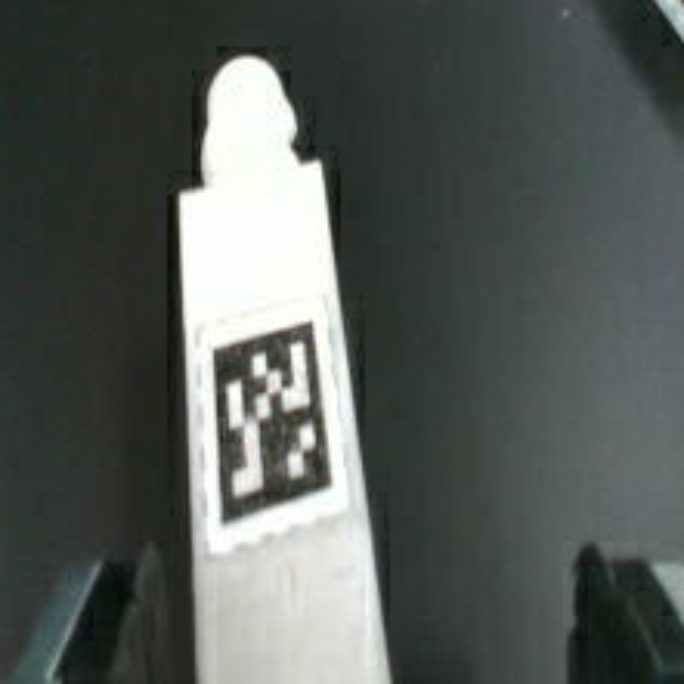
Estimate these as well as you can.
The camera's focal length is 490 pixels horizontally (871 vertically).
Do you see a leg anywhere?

yes

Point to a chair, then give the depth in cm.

not in frame

